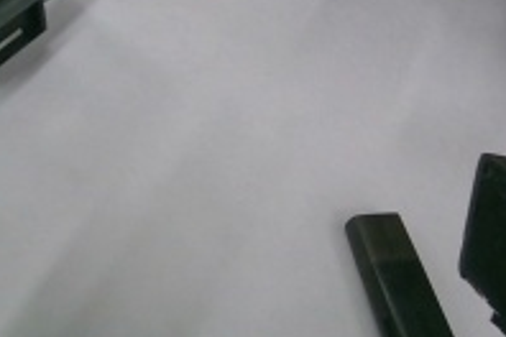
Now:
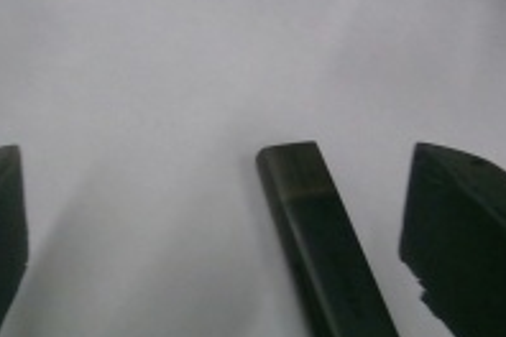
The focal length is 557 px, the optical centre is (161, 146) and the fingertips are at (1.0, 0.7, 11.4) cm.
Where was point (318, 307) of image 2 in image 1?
out of view
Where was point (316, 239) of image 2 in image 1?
[402, 298]
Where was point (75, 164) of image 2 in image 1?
[195, 220]
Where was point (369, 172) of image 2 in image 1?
[442, 242]
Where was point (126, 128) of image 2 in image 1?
[235, 191]
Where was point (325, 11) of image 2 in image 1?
[396, 95]
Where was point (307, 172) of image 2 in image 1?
[392, 239]
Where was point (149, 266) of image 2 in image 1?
[257, 314]
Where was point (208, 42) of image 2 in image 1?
[299, 118]
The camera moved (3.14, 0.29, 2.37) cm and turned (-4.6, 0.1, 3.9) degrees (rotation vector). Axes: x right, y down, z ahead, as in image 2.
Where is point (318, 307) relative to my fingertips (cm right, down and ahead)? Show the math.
In image 1: out of view, so can't triangulate
Depth by eye ≈ 12.2 cm
Right of the camera = (x - centre x) × depth / focal length = (318 - 161) × 12.2 / 557 = 3.4 cm
Down from the camera = (y - centre y) × depth / focal length = (307 - 146) × 12.2 / 557 = 3.5 cm
Offset = (right, down, depth) - fingertips = (3.4, 3.5, 12.2) - (1.0, 0.7, 11.4) = (2.4, 2.8, 0.8) cm
Between the fingers? no
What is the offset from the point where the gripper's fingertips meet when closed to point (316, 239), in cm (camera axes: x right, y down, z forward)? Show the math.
In image 1: (402, 298)
Lens distortion: small
Corrected for the turn = (402, 298) rotated by (4.6, -0.1, -3.9) degrees = (405, 235)
Parallax in x = 405 - 316 = 89 px
Pixels from centre = 405 - 161 = 244 px
Depth = (focal length × move right - pixels from centre × move ahead) / parallax = (557 × 3.14 - 244 × 2.37) / 89 = (1748.98 - 578.28) / 89 = 1170.7 / 89 = 13.2 cm
Right of the camera = (x - centre x) × depth / focal length = (316 - 161) × 13.2 / 557 = 3.7 cm
Down from the camera = (y - centre y) × depth / focal length = (239 - 146) × 13.2 / 557 = 2.2 cm
Offset = (right, down, depth) - fingertips = (3.7, 2.2, 13.2) - (1.0, 0.7, 11.4) = (2.7, 1.5, 1.8) cm
Between the fingers? no
